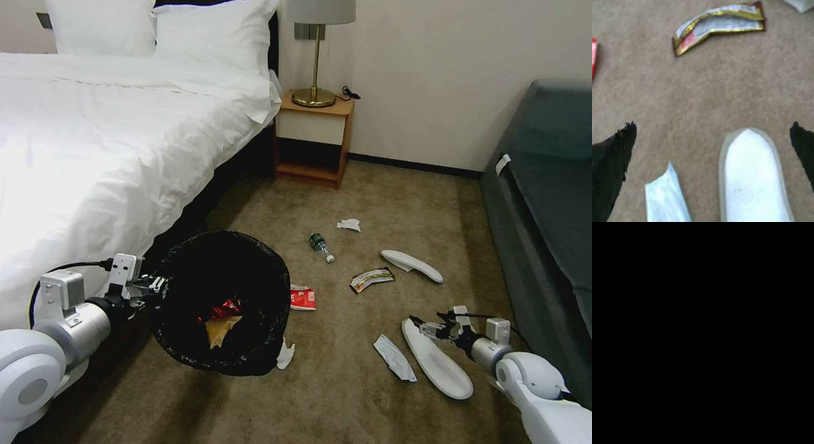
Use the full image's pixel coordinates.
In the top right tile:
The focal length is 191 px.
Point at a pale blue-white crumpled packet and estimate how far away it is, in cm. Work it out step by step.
Location: (669, 217)
Endpoints: (646, 209), (687, 208)
Size in the image = sqrt((687 - 646)^2 + (209 - 208)^2) = 41 px
Real size: about 5.6 cm
Distance from the camera = focal length * real size / size in the image = 191 * 5.6 / 41 = 26.1 cm
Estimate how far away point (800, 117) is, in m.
0.29
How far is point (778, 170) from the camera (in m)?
0.26
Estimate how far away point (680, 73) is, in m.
0.35
